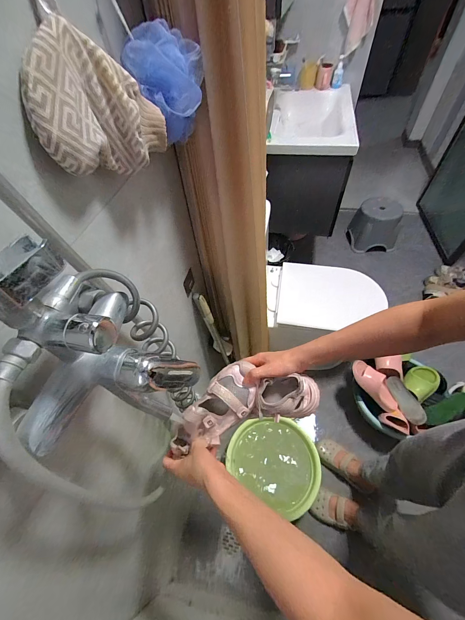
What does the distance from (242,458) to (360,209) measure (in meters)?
1.607

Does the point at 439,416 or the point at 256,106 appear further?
the point at 439,416

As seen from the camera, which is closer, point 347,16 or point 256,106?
point 256,106

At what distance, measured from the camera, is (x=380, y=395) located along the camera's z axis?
1.078m

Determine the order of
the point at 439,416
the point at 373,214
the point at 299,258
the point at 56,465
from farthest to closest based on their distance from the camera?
the point at 299,258, the point at 373,214, the point at 439,416, the point at 56,465

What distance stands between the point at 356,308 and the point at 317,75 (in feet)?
3.852

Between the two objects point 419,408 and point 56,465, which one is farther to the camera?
point 419,408

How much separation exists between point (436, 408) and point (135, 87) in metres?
1.324

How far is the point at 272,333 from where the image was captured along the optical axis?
42.99 inches

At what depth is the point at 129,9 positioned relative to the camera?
0.424m

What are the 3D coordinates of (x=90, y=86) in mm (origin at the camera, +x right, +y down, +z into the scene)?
(-152, -240, 280)

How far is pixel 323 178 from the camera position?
4.100 feet

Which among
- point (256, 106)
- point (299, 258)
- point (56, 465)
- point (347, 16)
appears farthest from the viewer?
point (299, 258)

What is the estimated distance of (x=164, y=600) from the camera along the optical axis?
800mm

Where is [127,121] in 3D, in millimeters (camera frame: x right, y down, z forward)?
(-125, -223, 310)

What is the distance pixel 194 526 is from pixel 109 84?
4.108ft

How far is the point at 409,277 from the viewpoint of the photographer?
171.0 centimetres

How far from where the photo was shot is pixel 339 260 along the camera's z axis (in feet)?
5.997

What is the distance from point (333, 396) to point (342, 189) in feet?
3.409

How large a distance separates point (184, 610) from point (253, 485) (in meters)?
0.391

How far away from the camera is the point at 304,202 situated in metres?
1.394

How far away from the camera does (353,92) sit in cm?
142.4

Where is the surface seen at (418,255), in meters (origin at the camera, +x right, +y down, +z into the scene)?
(1.211, -0.356, 1.701)
